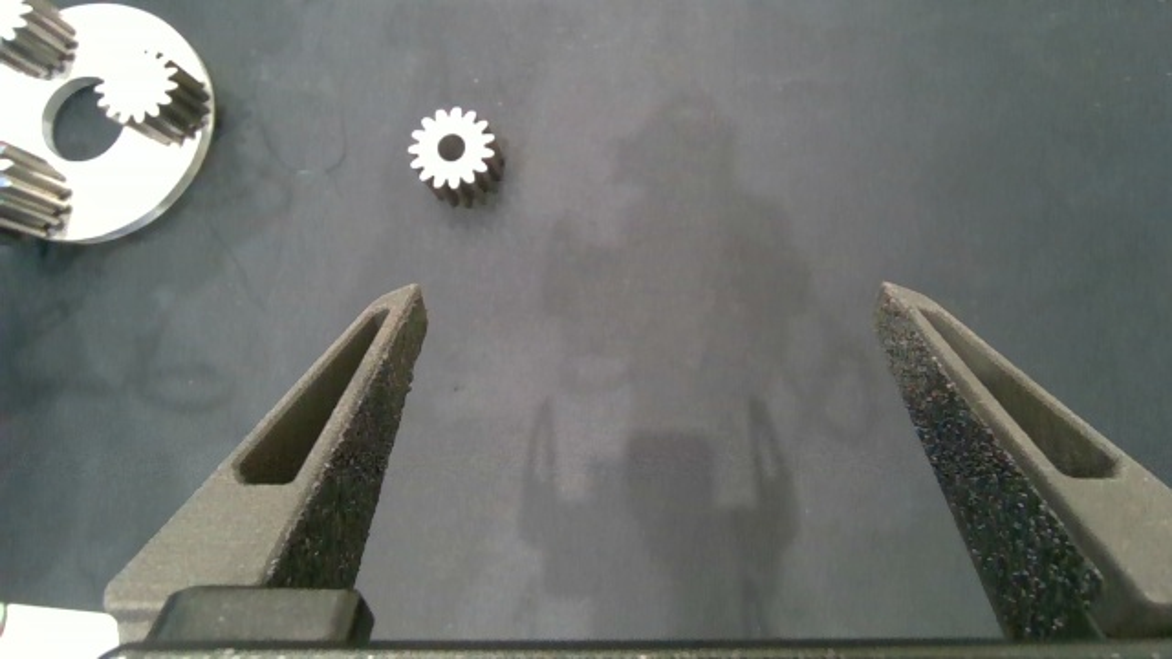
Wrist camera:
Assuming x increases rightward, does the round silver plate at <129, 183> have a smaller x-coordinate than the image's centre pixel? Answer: yes
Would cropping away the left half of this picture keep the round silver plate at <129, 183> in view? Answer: no
